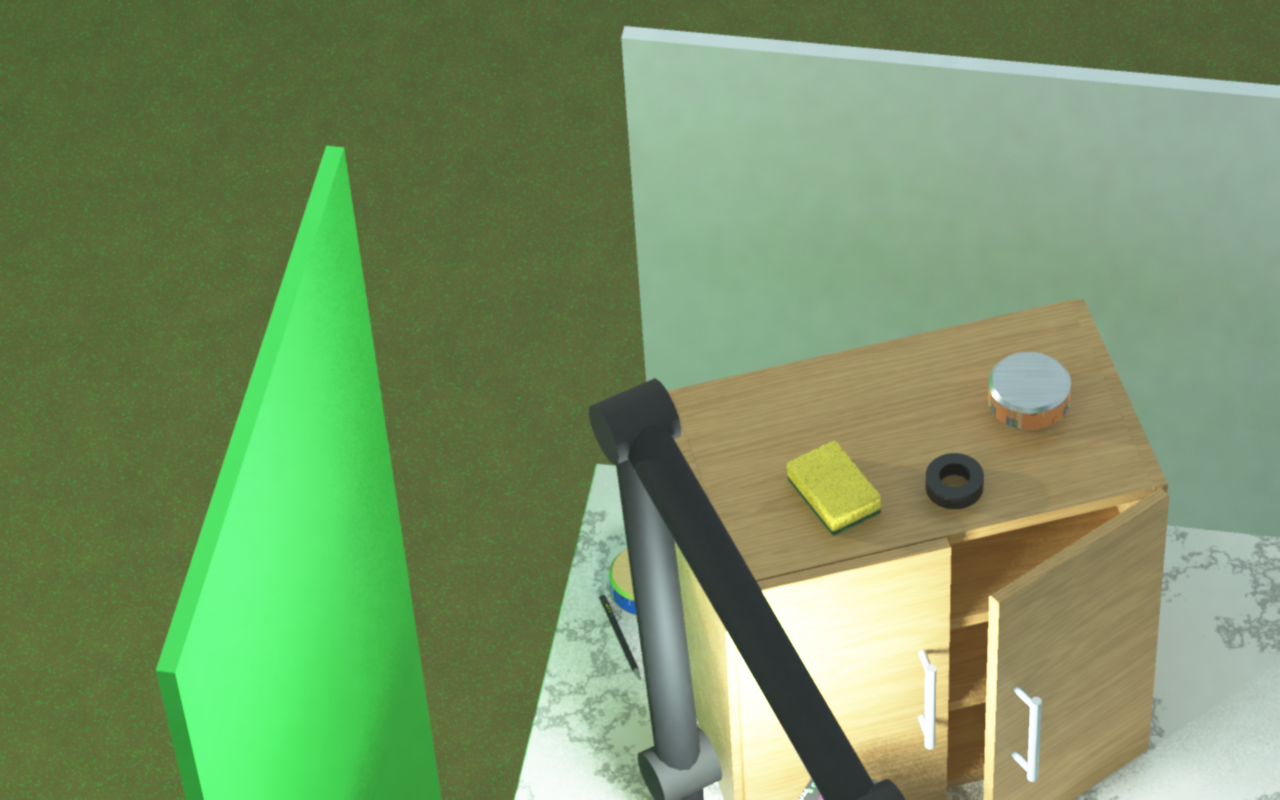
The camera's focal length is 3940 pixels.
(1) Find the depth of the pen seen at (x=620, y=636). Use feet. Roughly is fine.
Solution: About 15 feet
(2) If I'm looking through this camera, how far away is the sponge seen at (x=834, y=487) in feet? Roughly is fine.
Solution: About 13 feet
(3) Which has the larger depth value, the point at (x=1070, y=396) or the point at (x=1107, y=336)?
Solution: The point at (x=1107, y=336)
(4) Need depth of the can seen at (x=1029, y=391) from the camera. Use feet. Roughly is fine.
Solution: About 13 feet
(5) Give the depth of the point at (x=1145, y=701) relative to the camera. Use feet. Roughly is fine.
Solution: About 14 feet
